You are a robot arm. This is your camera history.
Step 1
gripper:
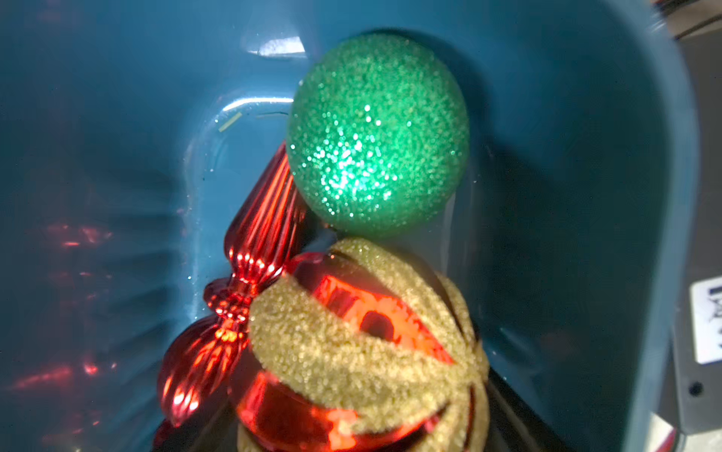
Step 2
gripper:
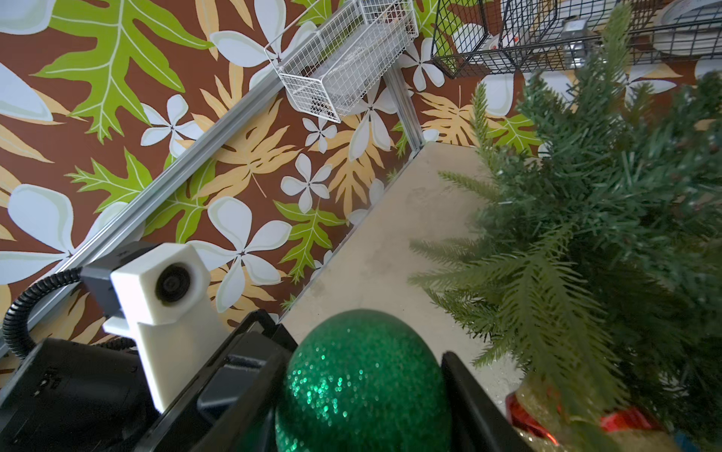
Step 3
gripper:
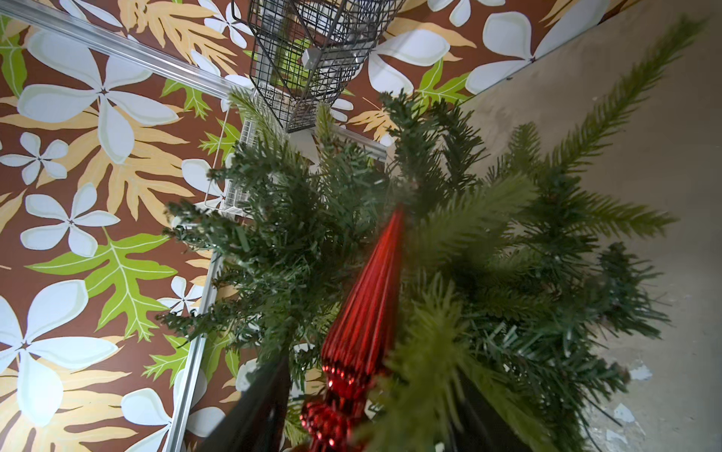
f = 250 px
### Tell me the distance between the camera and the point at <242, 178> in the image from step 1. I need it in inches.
4.6 inches.

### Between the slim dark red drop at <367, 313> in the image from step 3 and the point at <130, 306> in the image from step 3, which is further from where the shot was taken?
The point at <130, 306> in the image from step 3.

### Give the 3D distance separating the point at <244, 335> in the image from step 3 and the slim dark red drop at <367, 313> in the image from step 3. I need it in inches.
5.1 inches.

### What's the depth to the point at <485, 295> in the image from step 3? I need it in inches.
7.3 inches.

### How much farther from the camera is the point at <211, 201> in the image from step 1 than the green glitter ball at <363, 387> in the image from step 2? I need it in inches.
1.9 inches.

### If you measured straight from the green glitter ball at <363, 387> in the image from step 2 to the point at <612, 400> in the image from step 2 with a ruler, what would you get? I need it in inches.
4.0 inches.

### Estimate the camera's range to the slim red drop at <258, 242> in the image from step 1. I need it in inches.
3.8 inches.

